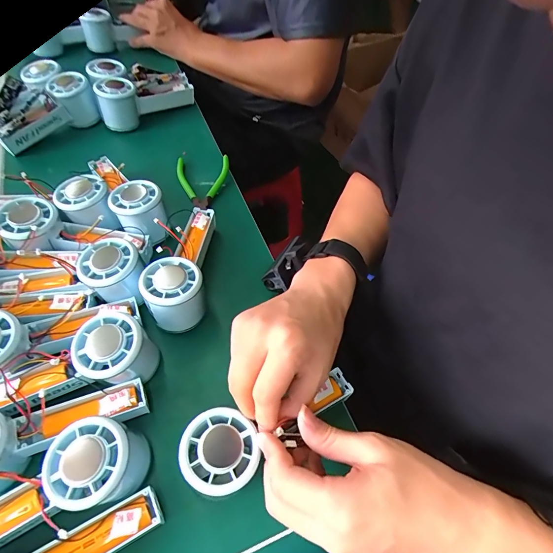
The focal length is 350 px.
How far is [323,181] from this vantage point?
3.731ft

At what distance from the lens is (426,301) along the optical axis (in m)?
0.270

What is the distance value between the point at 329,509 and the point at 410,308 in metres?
0.165

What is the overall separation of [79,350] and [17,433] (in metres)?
0.073

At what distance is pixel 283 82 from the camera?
0.587m

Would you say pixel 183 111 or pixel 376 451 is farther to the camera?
pixel 183 111

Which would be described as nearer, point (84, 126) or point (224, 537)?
point (224, 537)

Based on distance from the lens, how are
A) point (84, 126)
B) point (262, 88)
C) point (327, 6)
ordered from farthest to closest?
point (262, 88)
point (84, 126)
point (327, 6)

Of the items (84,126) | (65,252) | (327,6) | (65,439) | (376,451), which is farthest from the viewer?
(84,126)

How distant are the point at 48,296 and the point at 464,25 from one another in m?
0.405

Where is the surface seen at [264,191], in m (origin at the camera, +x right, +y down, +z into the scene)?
(-0.035, -0.248, 1.009)

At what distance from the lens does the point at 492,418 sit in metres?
0.238

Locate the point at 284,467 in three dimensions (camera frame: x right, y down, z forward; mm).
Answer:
(5, 120, 218)

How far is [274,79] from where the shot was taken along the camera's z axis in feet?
1.986

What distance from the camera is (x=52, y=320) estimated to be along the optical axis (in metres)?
0.326

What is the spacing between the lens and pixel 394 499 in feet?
0.653

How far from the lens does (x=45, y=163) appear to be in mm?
526

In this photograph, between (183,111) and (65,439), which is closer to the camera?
(65,439)

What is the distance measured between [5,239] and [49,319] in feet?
0.341

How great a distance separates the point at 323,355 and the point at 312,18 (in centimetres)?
49.3

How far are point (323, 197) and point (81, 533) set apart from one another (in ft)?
3.492

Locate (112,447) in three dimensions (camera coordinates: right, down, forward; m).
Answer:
(-0.118, 0.122, 0.248)

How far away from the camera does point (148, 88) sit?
1.766ft
